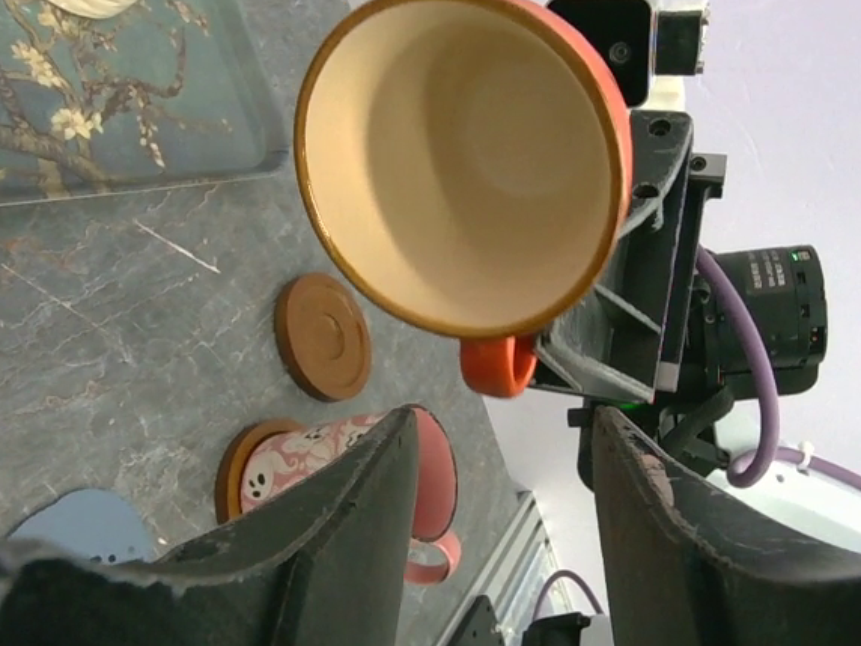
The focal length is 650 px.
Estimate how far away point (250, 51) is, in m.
0.530
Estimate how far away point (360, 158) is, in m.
0.127
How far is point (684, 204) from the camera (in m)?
0.238
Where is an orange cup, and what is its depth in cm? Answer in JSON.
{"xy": [465, 143], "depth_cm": 13.0}
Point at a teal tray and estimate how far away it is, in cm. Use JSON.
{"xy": [32, 103], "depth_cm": 35.6}
